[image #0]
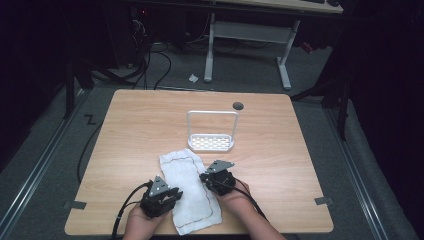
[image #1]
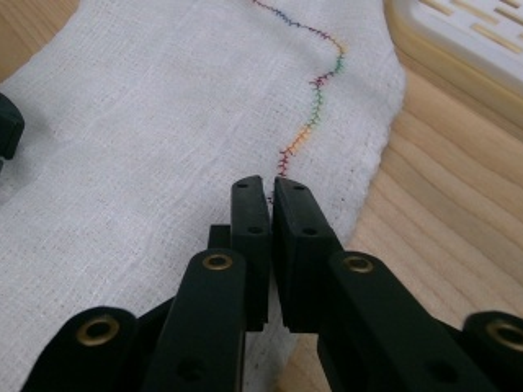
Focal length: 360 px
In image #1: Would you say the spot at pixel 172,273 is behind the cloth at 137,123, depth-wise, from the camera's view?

Nope

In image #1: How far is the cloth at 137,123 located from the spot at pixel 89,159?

Around 2.2 cm

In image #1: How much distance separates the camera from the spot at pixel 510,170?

Around 13.4 cm

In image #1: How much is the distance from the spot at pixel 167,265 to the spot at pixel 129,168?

Around 3.5 cm

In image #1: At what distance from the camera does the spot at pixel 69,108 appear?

Around 12.5 cm

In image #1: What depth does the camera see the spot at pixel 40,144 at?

Around 11.5 cm

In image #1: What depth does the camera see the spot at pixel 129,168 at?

Around 11.0 cm

